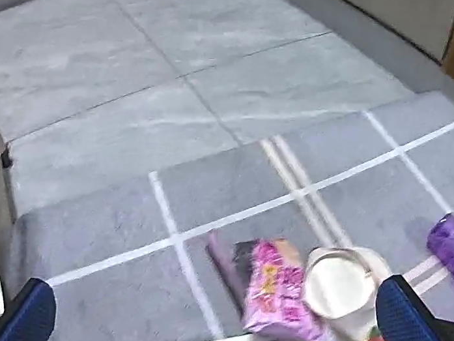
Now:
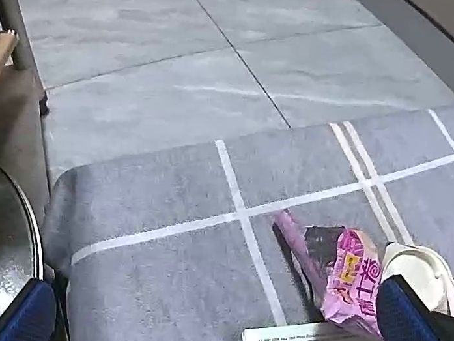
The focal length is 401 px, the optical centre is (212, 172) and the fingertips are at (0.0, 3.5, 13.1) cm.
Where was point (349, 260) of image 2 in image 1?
[267, 270]
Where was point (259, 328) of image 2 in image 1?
out of view
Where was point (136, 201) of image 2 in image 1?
[78, 239]
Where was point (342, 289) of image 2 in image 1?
[263, 298]
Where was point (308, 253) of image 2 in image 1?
[235, 268]
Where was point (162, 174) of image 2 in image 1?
[100, 211]
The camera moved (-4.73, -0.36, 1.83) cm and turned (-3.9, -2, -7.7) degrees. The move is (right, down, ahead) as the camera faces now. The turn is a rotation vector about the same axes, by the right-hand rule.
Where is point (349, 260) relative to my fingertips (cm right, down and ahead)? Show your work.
Same point in image 1: (267, 270)
Lens distortion: too large to triangulate
Depth by eye: about 23.0 cm
Right of the camera: about 8.3 cm
Down from the camera: about 5.4 cm
Offset = (right, down, depth) - fingertips = (8.3, 5.4, 23.0) - (0.0, 3.5, 13.1) = (8.3, 1.9, 9.9) cm
Between the fingers? no
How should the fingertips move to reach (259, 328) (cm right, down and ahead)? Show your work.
Same point in image 1: out of view, so can't triangulate
Depth by eye: about 24.2 cm
Right of the camera: about 3.0 cm
Down from the camera: about 10.0 cm
Offset = (right, down, depth) - fingertips = (3.0, 10.0, 24.2) - (0.0, 3.5, 13.1) = (3.0, 6.5, 11.1) cm
Between the fingers? no
